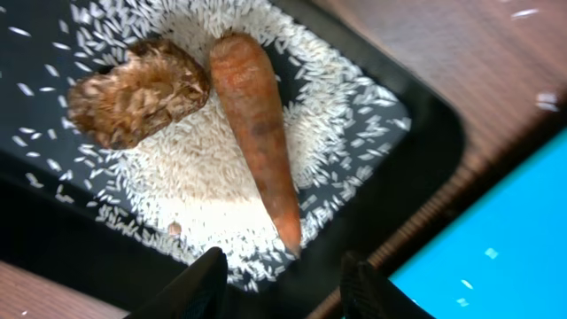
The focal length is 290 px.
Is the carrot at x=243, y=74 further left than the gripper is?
Yes
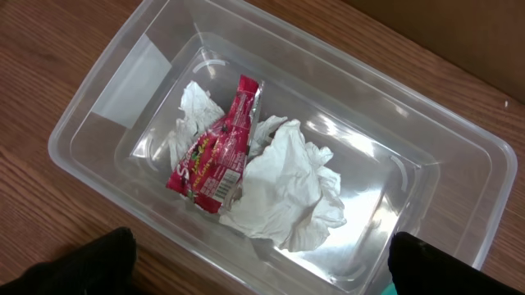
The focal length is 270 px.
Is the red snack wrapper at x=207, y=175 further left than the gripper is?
Yes
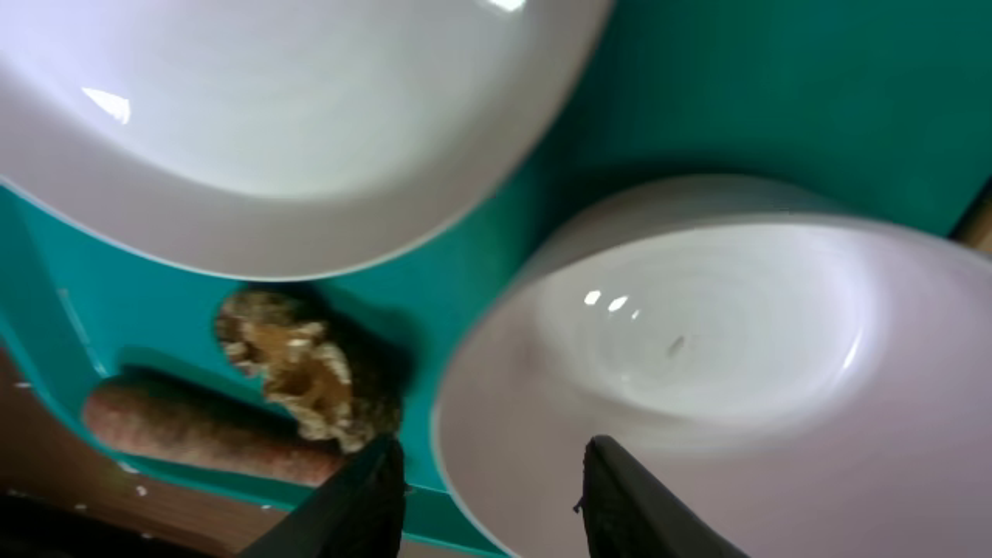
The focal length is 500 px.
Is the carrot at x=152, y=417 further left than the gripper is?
Yes
